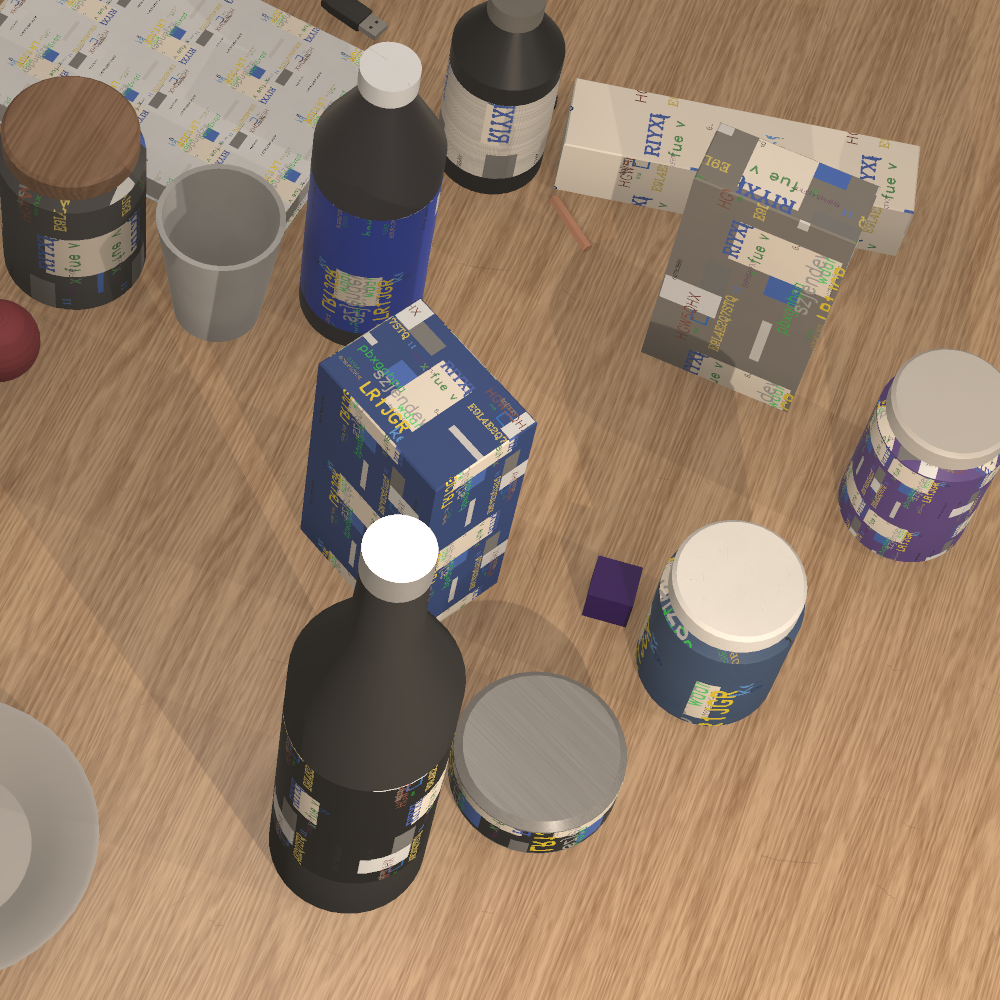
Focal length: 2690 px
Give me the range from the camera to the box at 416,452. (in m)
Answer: 1.22 m
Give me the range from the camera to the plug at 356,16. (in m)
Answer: 1.54 m
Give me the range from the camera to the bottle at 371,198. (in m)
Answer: 1.32 m
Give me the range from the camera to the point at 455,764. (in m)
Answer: 1.30 m
